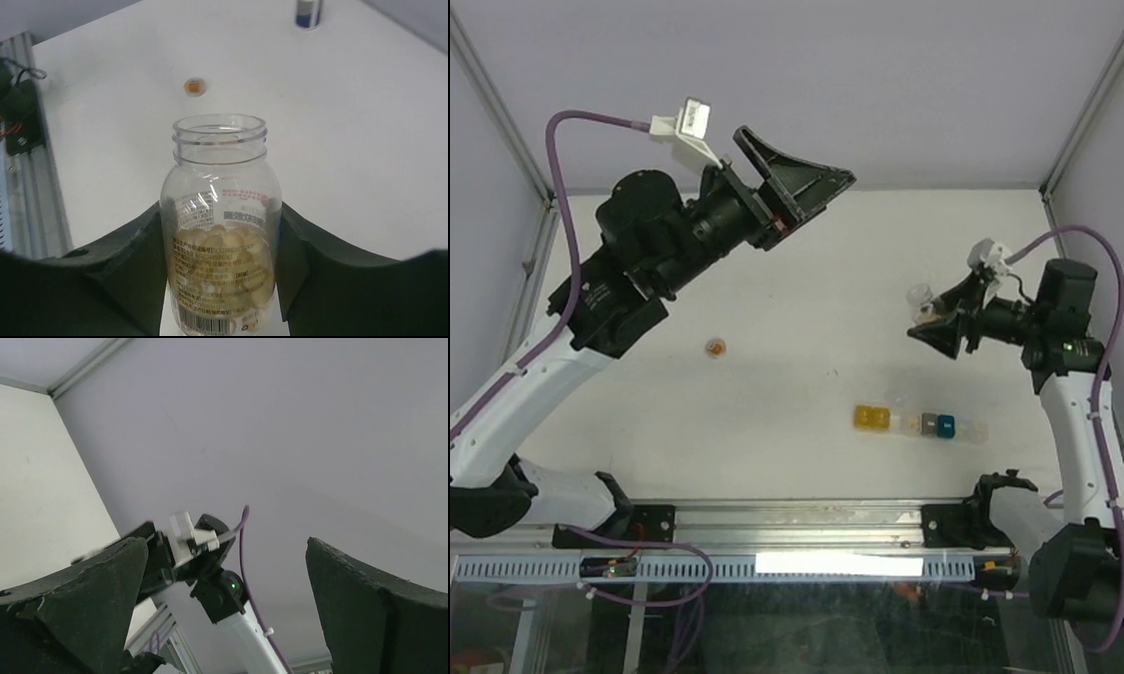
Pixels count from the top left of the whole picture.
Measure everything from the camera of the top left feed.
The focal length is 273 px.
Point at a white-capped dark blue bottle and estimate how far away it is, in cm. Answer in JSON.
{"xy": [308, 12], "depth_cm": 53.0}
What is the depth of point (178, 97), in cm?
52.0
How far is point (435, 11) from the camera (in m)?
0.486
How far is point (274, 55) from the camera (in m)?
0.541
